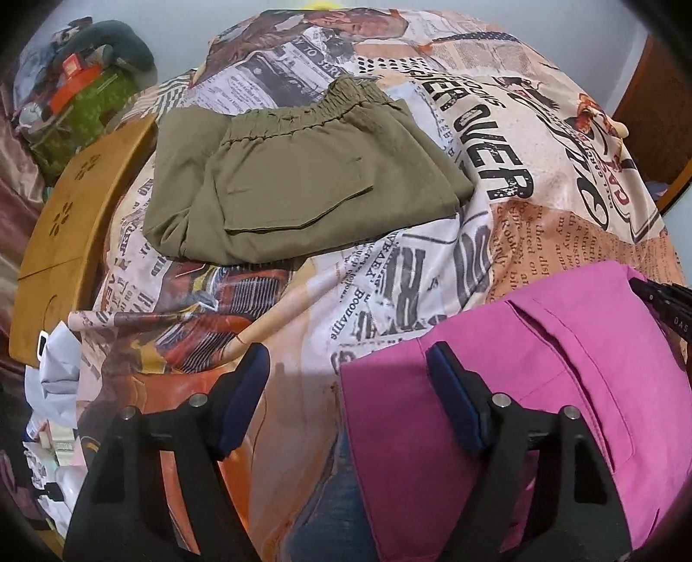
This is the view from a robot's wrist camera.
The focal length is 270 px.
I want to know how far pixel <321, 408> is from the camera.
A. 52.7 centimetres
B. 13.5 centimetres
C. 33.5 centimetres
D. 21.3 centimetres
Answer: B. 13.5 centimetres
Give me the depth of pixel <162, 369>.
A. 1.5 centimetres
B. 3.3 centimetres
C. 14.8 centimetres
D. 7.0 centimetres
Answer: C. 14.8 centimetres
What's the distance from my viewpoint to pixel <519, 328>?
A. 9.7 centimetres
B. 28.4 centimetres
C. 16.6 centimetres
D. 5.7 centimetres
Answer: A. 9.7 centimetres
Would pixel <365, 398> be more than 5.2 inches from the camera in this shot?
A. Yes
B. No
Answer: B. No
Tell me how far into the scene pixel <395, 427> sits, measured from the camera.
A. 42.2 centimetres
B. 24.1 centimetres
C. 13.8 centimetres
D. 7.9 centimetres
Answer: D. 7.9 centimetres
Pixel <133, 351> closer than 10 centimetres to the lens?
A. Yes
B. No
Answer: B. No
